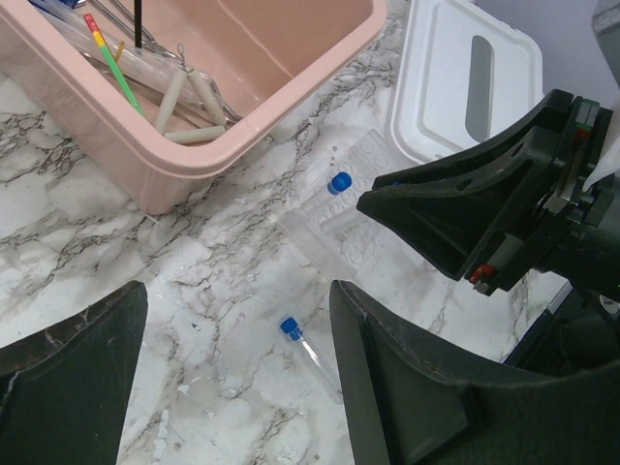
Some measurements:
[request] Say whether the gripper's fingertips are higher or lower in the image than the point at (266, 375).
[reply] Higher
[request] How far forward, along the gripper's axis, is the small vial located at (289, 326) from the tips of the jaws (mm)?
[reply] Approx. 82 millimetres
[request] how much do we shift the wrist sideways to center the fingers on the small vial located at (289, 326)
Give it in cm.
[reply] Right 3.1 centimetres
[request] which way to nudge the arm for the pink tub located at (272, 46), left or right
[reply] Right
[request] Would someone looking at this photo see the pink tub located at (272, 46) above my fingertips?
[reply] Yes
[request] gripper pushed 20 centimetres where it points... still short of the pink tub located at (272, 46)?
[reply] Yes
